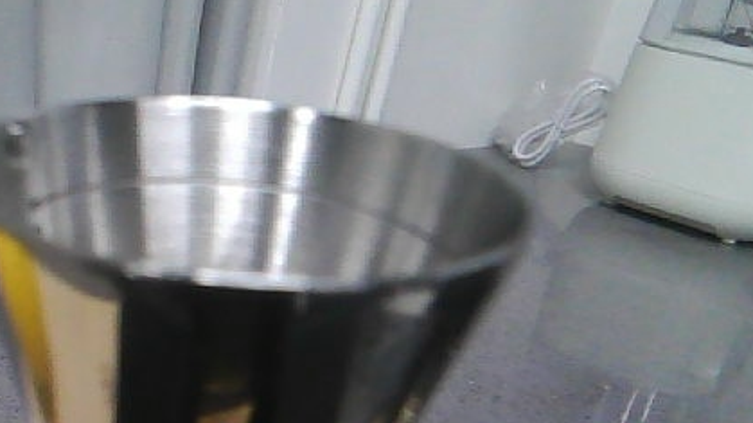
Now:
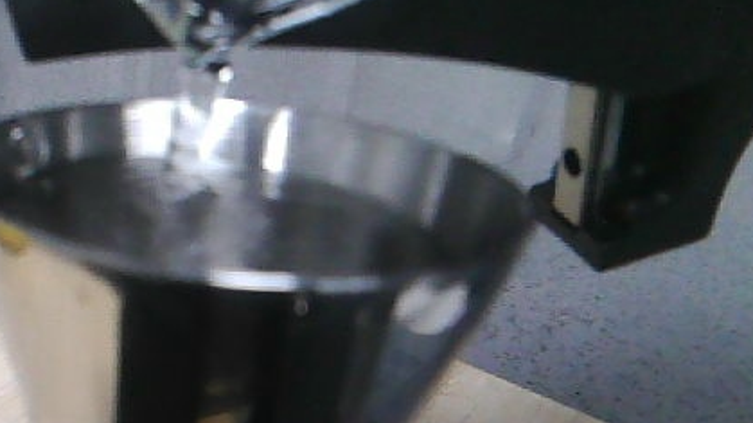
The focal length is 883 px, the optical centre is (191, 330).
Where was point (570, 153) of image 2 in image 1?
moved
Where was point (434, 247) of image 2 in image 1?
moved
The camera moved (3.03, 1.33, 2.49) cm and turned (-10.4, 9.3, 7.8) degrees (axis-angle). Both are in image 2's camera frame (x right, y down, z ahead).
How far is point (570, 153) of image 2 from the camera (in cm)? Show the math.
Same point in image 1: it moved, so can't triangulate
Depth by eye ≈ 13.4 cm
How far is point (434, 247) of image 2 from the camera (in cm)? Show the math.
Same point in image 1: it moved, so can't triangulate
Depth by eye ≈ 10.9 cm
